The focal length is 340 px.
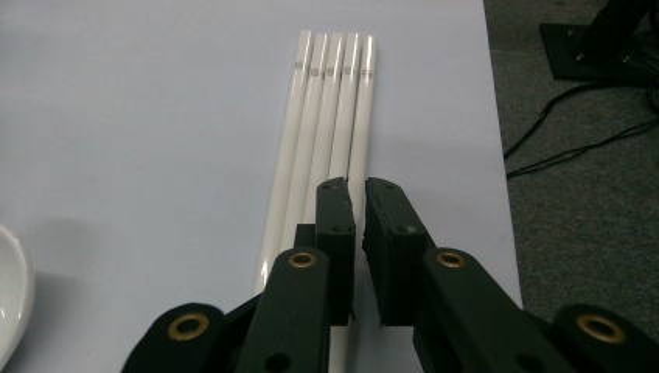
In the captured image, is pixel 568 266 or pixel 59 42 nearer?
pixel 59 42

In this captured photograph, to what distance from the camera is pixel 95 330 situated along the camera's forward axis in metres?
0.108

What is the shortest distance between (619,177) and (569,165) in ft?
0.405

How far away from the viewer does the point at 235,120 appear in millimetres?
154

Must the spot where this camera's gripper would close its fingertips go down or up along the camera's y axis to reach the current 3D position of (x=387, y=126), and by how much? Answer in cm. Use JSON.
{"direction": "up", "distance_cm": 3.3}

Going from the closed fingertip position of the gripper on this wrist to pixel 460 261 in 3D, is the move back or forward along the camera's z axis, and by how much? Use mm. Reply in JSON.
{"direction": "back", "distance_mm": 43}

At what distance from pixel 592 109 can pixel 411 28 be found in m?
1.169

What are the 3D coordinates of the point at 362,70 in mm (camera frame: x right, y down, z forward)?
(16, -55, 162)

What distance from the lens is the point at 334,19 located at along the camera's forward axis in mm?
192

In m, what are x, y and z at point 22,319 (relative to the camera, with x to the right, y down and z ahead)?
(-0.088, 0.038, 0.097)

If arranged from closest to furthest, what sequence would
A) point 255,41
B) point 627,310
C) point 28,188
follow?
1. point 28,188
2. point 255,41
3. point 627,310

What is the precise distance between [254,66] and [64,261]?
0.389ft

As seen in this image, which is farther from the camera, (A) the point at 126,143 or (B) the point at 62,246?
(A) the point at 126,143

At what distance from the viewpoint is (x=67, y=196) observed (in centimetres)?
13.7

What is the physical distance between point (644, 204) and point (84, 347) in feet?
3.833

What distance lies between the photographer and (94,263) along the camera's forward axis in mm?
121

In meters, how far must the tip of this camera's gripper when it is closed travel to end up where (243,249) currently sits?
0.043

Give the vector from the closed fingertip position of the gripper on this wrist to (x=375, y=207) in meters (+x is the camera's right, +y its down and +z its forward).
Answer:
(0.003, -0.001, -0.026)

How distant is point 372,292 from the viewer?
0.295 feet

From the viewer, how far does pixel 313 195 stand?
12.7 centimetres

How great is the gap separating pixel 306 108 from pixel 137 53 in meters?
0.110

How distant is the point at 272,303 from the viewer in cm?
5.8

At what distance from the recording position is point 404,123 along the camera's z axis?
14.9cm

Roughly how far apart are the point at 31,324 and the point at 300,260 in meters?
0.103

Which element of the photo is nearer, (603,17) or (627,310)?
(627,310)

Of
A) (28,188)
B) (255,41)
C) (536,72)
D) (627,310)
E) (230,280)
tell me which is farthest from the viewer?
(536,72)

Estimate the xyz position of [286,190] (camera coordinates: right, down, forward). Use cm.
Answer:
(-1.6, 0.2, 12.9)
